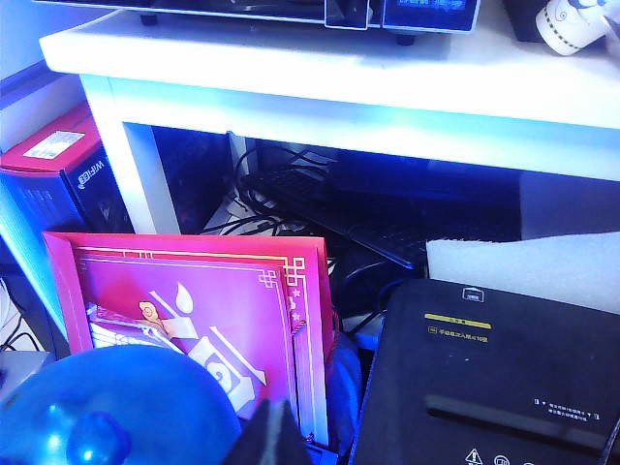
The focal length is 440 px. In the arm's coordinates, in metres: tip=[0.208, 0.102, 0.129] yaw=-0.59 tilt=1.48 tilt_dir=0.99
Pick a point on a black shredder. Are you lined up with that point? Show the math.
Black shredder: at (504, 379)
Where the gripper would land if lowered vertically: below the picture
Offset right in the picture: about 0.181 m
Offset up in the picture: about 0.209 m
Picture right, in the arm's axes = (cos(yaw), sin(yaw)) = (cos(-0.59), sin(-0.59)) = (0.831, -0.556)
Picture up, in the arm's axes = (-sin(yaw), cos(yaw)) = (0.556, 0.831)
Move = offset right * picture right + offset up * picture up = 0.181 * (0.831, -0.556) + 0.209 * (0.556, 0.831) = (0.267, 0.073) m
Target = tip + move = (0.208, 0.102) + (0.267, 0.073) = (0.475, 0.175) m
Distance to move = sqrt(0.267^2 + 0.073^2) = 0.277 m
Lined up (within 0.02 m)? 0.277 >= 0.02, so no
